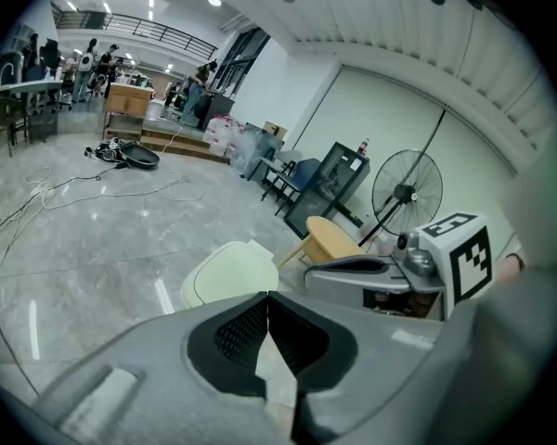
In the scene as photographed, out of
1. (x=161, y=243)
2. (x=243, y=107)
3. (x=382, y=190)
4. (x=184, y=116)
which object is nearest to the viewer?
(x=161, y=243)

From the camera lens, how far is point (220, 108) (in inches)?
92.00

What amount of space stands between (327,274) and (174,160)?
2053mm

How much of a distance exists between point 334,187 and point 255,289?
49.29 inches

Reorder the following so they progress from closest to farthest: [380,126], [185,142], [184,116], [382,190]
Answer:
[382,190] → [380,126] → [185,142] → [184,116]

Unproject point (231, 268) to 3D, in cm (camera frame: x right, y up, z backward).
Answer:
(-12.6, -12.5, -35.5)

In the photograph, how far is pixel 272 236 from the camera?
1.324 m

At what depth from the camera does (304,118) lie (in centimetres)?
203.5

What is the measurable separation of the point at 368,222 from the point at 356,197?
0.452 meters

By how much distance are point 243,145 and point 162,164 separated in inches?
49.90

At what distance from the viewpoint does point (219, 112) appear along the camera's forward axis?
7.880 feet

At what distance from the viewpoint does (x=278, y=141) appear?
2063 millimetres

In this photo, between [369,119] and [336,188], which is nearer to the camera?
[336,188]

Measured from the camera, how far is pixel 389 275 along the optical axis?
0.105 m

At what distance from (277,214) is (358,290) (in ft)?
5.367

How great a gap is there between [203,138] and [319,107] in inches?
82.18

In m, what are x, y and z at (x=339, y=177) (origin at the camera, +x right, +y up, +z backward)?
(0.589, 0.433, -1.273)

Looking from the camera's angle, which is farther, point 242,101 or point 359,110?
point 242,101

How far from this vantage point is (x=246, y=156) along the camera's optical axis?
6.672 feet

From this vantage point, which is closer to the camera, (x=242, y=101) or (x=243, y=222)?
(x=243, y=222)

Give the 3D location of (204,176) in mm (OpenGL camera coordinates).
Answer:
(-895, 567, -1534)

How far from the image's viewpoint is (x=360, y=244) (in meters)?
1.384

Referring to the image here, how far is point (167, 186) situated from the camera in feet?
3.356
